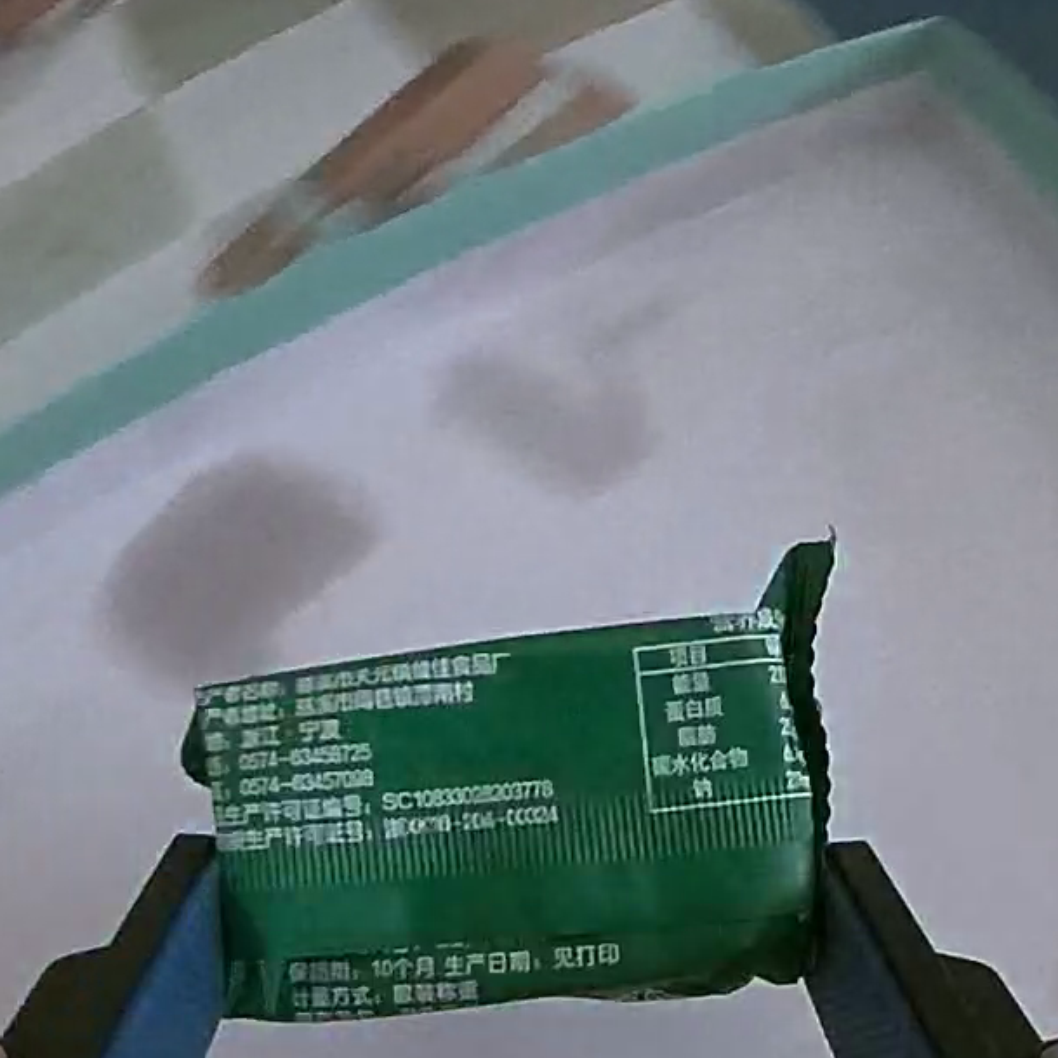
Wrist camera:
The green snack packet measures 3.8 cm across.
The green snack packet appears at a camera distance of 10.9 cm.
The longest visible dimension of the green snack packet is 6.6 cm.
